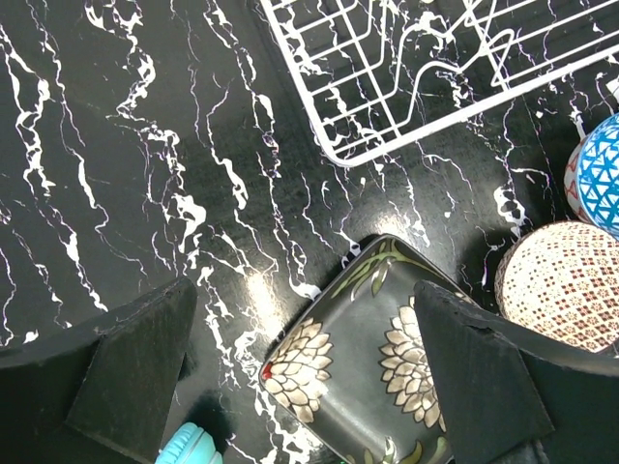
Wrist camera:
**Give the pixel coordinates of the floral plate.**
(368, 388)

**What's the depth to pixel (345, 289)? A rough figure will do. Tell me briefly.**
Pixel (345, 289) sits about 358 millimetres away.

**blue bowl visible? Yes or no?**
Yes

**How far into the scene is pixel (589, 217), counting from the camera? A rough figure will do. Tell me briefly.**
Depth: 318 millimetres.

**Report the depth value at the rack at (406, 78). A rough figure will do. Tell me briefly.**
Around 375 millimetres.

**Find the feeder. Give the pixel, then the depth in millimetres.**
I can't tell, because I don't see any feeder.

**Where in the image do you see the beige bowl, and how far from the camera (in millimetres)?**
(566, 280), 306 millimetres

